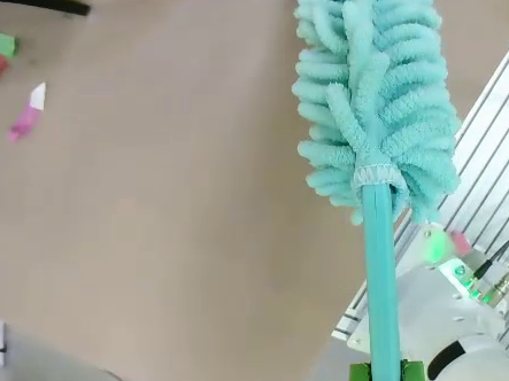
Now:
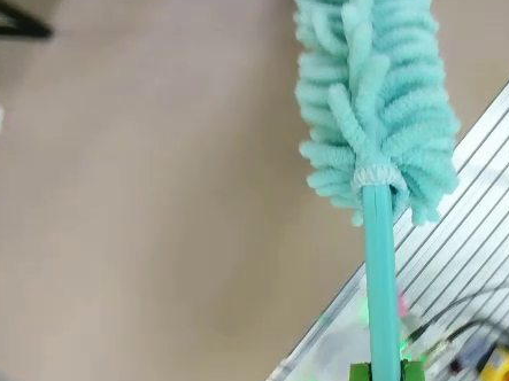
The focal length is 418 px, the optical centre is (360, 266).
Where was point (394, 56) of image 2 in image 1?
moved
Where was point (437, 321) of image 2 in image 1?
[500, 257]
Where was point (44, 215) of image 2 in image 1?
[101, 182]
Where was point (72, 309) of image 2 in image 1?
[137, 274]
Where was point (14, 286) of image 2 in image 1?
[74, 260]
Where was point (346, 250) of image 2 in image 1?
hidden
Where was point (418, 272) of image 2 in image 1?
[476, 210]
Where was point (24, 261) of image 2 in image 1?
[84, 232]
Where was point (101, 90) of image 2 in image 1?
[148, 53]
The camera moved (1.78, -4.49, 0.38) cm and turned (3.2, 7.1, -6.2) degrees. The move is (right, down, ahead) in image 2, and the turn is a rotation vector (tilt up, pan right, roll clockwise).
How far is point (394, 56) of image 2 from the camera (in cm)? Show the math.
Same point in image 1: it moved, so can't triangulate
Depth ≈ 13.7 cm
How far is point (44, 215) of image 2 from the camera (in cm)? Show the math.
Same point in image 1: (101, 182)
Lens distortion: too large to triangulate
Depth ≈ 32.8 cm
